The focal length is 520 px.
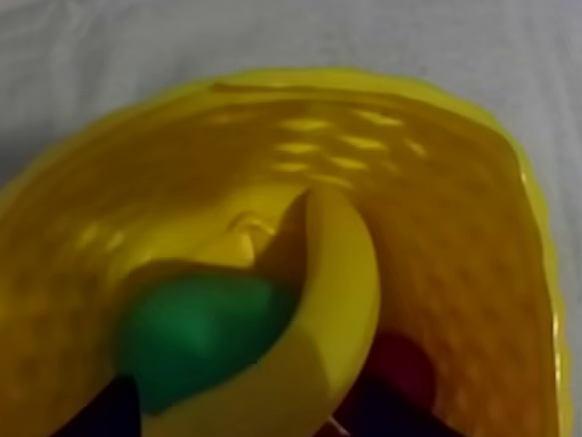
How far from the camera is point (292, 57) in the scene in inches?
10.86

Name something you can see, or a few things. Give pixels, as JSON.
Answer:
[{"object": "small red fruit", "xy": [404, 368]}, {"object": "round green toy pear", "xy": [200, 335]}, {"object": "curved yellow toy banana", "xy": [328, 307]}]

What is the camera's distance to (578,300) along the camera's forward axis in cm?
27.0

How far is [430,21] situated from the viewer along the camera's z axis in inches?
11.08

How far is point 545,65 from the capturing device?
0.284 metres

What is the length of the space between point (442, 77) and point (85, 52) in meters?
0.206

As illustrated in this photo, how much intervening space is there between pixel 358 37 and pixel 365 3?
0.078 ft

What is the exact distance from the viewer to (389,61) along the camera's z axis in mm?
277

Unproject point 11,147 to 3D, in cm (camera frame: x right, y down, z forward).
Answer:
(-16.1, -4.3, 26.6)

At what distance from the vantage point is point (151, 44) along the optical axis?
0.902 ft

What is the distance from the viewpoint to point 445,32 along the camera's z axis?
28.1 centimetres

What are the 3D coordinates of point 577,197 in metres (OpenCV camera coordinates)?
(0.173, -0.013, 0.276)

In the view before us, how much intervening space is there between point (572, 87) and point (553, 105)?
22mm

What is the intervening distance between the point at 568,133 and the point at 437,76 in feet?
0.297

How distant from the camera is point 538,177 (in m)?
0.275
